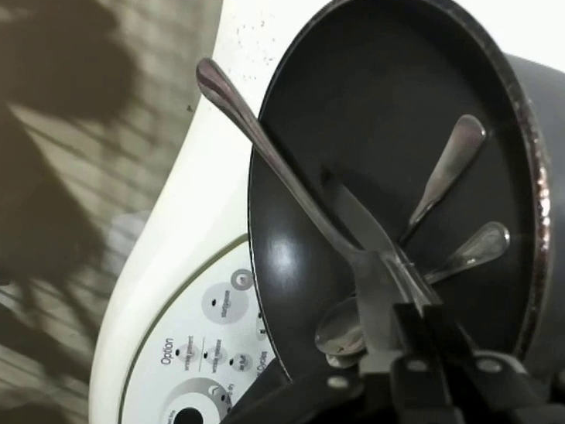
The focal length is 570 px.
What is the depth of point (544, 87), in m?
0.23
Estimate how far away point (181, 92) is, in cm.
70.9
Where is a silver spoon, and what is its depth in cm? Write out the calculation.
Position in the image: (467, 136)
Edges: (407, 241), (477, 119)
Apparent span = sqrt((477 - 407)^2 + (241 - 119)^2) = 141 px
Actual span: about 6.3 cm
Distance = focal length * actual span / apparent span = 570 * 6.3 / 141 = 25.5 cm
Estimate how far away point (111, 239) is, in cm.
71.9
